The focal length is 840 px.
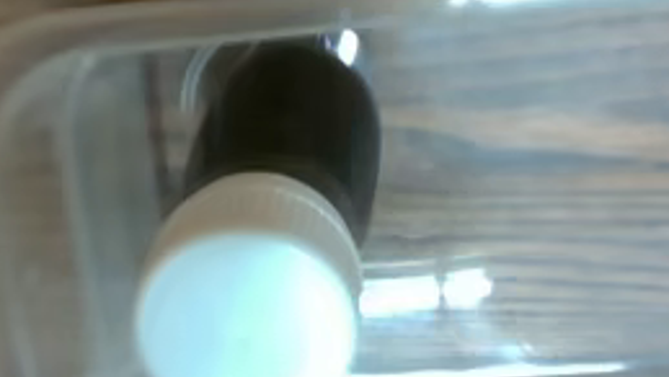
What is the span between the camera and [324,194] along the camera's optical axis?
11.4 cm

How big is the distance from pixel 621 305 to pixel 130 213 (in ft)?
0.445

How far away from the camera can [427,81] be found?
0.210 metres

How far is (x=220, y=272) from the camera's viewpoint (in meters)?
0.100

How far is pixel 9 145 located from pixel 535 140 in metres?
0.134

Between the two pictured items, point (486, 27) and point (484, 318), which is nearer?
point (486, 27)

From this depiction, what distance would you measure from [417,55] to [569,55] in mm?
37

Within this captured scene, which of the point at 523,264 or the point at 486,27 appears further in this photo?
the point at 523,264

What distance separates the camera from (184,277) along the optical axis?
101 mm

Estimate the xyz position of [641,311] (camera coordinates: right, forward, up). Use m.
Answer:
(0.085, 0.232, -0.034)

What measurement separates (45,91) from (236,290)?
129 millimetres

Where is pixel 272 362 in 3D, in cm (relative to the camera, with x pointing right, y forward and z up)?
(-0.8, 10.4, -2.2)

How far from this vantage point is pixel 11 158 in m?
0.214

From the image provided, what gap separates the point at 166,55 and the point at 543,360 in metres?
0.133

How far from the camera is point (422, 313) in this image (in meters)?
0.231

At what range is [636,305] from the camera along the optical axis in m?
0.232

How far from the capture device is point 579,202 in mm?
221

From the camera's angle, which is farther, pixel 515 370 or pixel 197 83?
pixel 515 370

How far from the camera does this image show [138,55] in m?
0.207

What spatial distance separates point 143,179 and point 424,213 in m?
0.074

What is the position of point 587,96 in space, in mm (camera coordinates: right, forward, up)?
(63, 212, 23)
